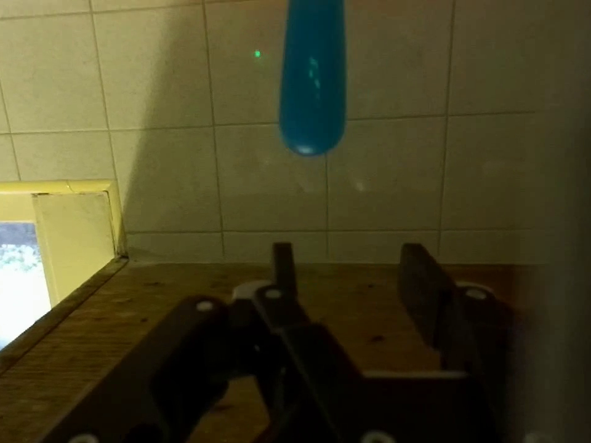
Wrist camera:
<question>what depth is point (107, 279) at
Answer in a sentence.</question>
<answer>It's roughly 44.7 centimeters from the lens.</answer>
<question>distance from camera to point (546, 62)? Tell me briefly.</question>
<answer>41.3 centimeters or so.</answer>
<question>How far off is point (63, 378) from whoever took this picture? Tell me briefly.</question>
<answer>28.7 centimeters, roughly.</answer>
